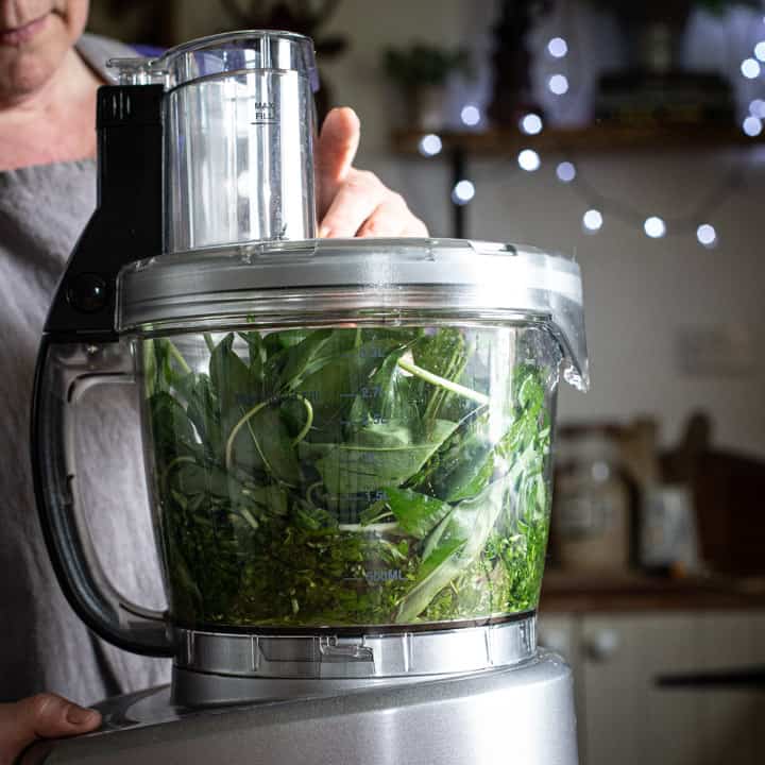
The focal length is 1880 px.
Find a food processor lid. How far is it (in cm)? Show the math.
Location: (356, 286)
Edges: (120, 283), (579, 292)
Size in the image = √((579 − 120)² + (292 − 283)²) = 459 px
True size ≈ 22.0 cm
Distance = focal length × true size ÷ size in the image = 1880 × 22.0 ÷ 459 = 90.1 cm
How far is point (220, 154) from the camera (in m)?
0.979
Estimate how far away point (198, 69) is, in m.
0.982
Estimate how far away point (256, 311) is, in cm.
90.7
